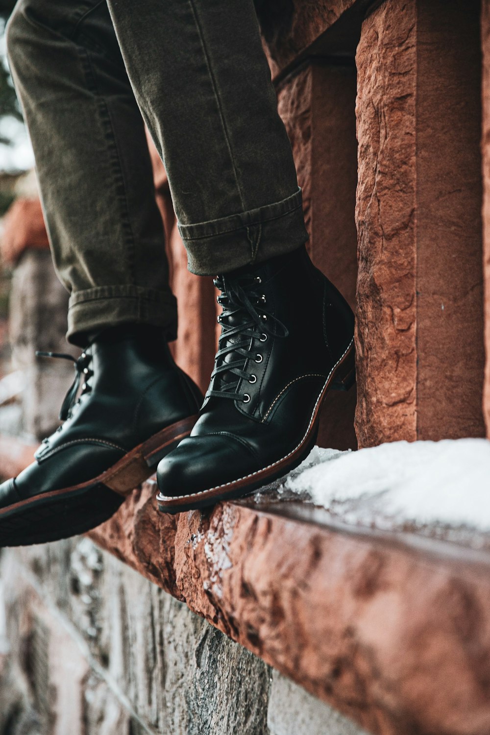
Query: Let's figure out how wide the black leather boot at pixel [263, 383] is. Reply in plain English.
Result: It's about 12.6 cm across.
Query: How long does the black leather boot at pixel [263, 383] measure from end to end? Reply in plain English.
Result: Roughly 29.4 cm at its longest.
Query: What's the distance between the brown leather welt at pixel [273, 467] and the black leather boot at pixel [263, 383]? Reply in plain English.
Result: It's about 9.5 cm.
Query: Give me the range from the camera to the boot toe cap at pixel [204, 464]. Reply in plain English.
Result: Roughly 94.2 cm from the viewpoint.
